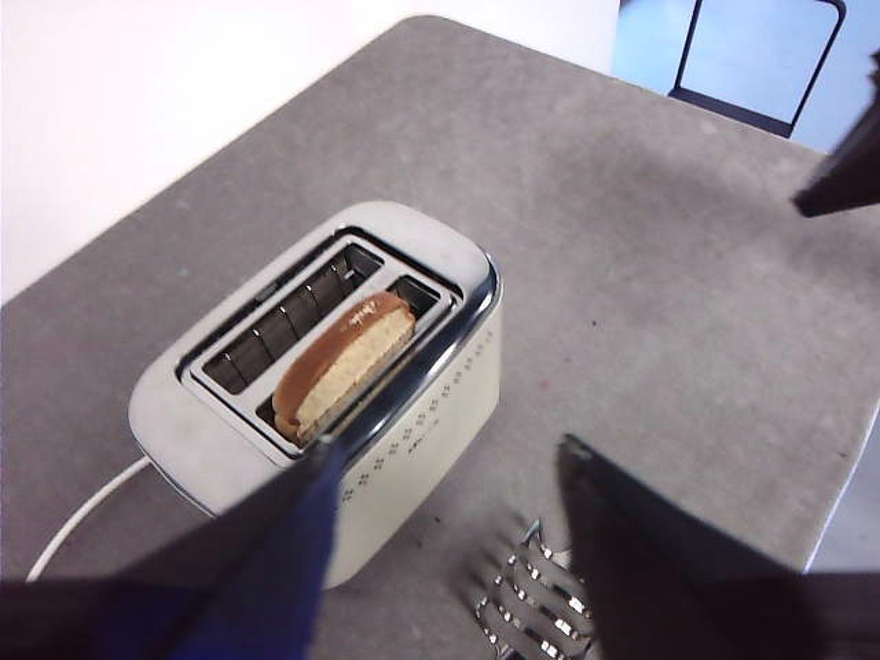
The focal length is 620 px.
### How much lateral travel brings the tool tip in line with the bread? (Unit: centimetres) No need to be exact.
left 5 cm

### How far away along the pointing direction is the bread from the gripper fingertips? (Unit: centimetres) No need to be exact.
23 cm

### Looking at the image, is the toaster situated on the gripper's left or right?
left

